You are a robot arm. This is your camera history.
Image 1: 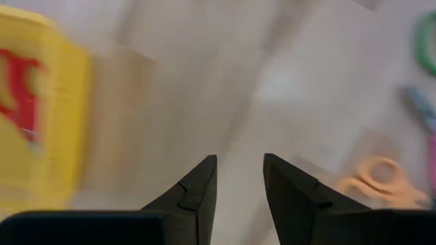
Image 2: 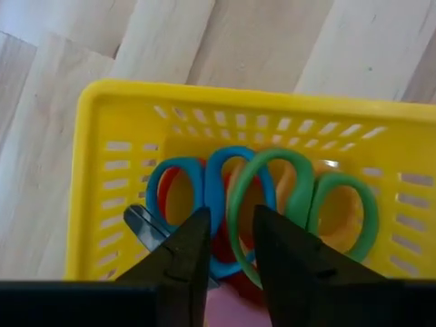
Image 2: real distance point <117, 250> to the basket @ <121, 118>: 57 millimeters
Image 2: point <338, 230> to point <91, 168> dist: 105 millimeters
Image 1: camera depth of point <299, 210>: 68 millimeters
